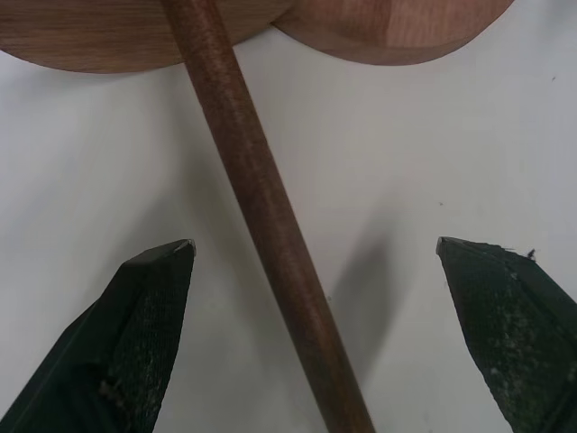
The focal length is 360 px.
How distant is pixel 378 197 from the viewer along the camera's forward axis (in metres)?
0.139

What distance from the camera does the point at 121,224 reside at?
122mm

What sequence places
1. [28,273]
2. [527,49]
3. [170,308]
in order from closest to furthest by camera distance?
[170,308] → [28,273] → [527,49]

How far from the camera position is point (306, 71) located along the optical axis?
0.467 feet

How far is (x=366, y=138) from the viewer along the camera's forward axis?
0.143m

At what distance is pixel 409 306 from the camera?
0.436 feet

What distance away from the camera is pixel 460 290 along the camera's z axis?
9.1 cm

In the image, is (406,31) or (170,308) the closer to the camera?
(170,308)

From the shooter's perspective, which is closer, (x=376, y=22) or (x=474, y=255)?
(x=474, y=255)

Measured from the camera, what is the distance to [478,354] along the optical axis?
0.270 feet

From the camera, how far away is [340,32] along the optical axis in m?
0.133

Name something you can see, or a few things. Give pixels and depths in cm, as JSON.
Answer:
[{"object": "pole", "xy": [271, 226], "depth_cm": 8.4}]

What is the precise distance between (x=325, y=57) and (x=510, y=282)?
112mm

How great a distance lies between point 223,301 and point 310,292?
42 mm

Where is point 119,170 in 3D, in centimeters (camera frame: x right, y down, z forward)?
(-5.8, -1.6, 12.4)

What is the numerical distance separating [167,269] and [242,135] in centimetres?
3.5

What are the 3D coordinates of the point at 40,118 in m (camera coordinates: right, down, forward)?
(-0.085, -0.034, 0.122)
